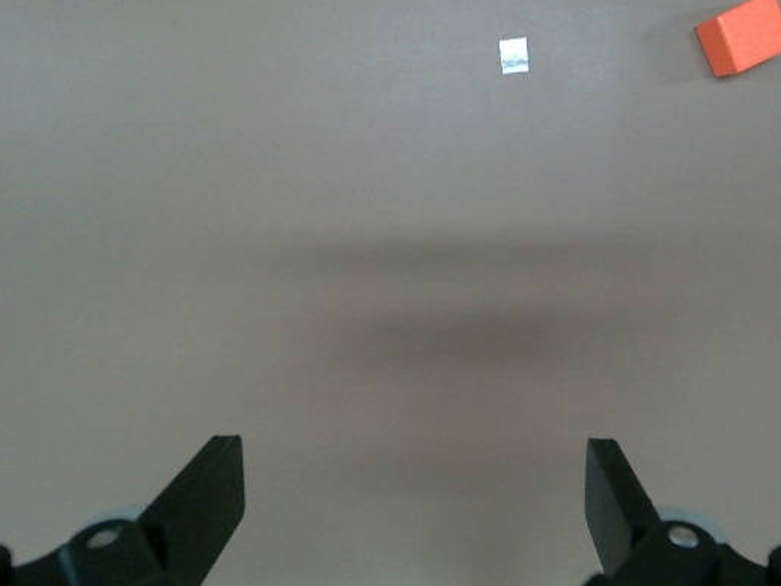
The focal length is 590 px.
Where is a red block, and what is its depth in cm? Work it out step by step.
Pixel: (747, 35)
Edges: (733, 8), (758, 62)
Apparent span = sqrt((758 - 733)**2 + (62 - 8)**2) = 60 px
Physical span ~ 4.8 cm
Distance from the camera = focal length * physical span / apparent span = 590 * 4.8 / 60 = 47.2 cm
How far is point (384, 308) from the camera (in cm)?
57.1
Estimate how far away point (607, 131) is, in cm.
53.4
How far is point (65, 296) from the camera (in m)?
0.585
